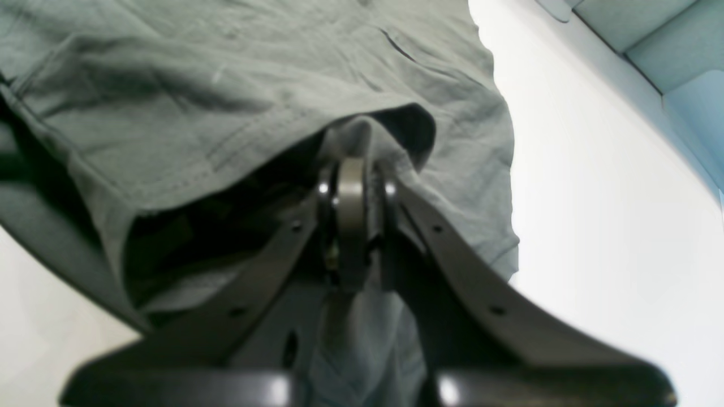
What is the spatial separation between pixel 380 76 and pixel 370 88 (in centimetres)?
1.7

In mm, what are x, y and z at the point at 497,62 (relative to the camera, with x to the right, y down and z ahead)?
(141, -148, 323)

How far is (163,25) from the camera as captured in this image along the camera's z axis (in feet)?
0.598

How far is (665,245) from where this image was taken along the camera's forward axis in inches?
13.82

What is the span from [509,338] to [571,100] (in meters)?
0.413

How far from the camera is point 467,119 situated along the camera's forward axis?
0.262 metres

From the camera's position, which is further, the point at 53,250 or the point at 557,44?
the point at 557,44

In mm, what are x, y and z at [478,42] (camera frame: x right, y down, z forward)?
(118, -166, 316)

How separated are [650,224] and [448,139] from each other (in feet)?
0.946

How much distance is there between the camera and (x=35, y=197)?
12.5 cm

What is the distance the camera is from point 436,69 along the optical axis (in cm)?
26.0

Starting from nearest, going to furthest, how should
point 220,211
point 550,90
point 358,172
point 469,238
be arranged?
point 358,172, point 220,211, point 469,238, point 550,90

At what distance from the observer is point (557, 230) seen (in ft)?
0.911

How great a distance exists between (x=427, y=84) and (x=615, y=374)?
9.79 inches

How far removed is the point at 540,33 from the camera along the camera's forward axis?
388 mm

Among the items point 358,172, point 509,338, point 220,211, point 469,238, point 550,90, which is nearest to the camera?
point 509,338

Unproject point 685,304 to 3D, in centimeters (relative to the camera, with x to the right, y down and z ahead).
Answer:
(34.8, 10.9, 32.9)

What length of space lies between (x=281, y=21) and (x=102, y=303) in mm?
202

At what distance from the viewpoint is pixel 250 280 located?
0.066m

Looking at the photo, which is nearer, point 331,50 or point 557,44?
point 331,50

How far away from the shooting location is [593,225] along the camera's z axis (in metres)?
0.304

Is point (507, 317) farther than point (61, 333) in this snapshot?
No

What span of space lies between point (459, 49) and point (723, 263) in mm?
456
